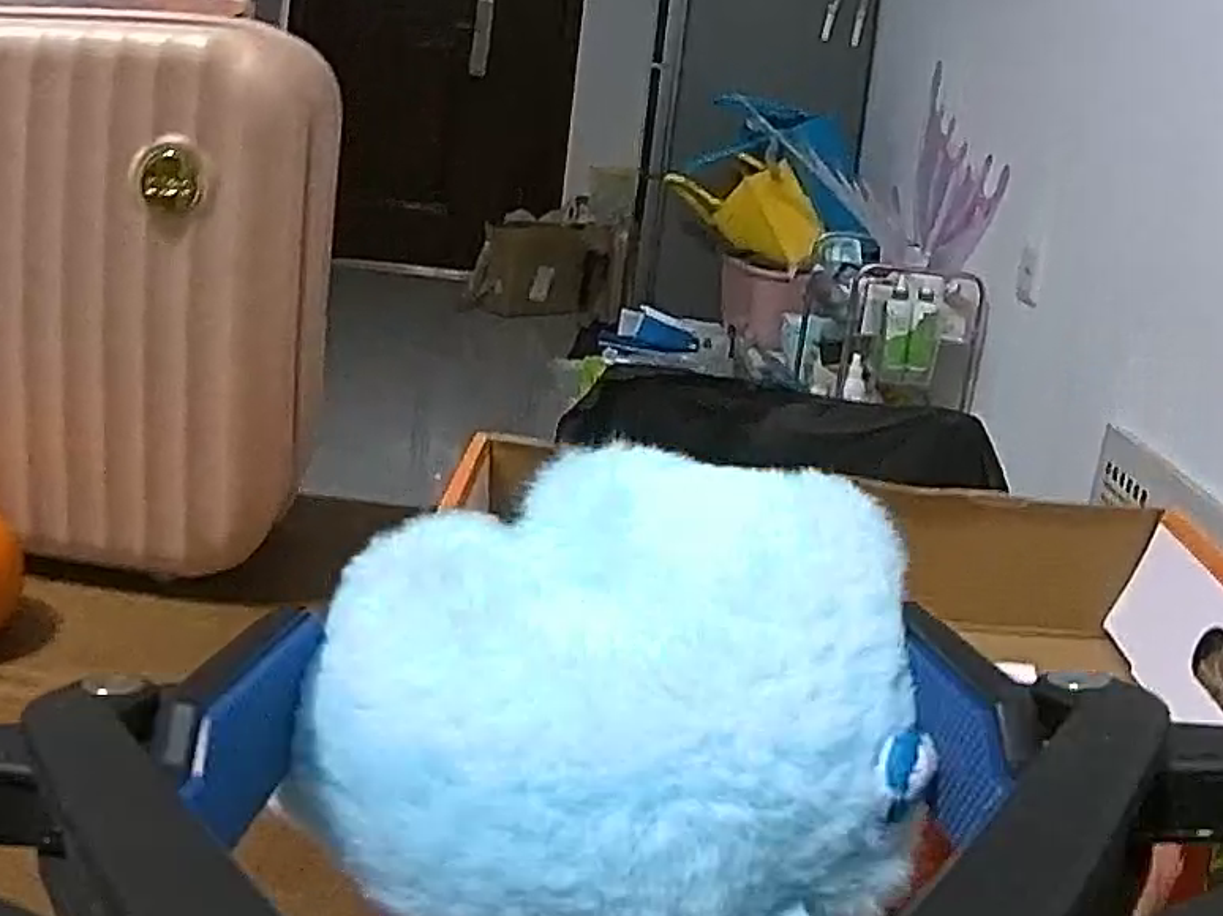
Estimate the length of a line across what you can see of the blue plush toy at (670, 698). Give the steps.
Real size ≈ 6.8 cm
Endpoints: (304, 691), (916, 704)
Size in pixels = √((916 − 304)² + (704 − 691)²) = 612 px
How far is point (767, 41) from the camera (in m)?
2.975
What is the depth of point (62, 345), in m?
0.442
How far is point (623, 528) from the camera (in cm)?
14.3
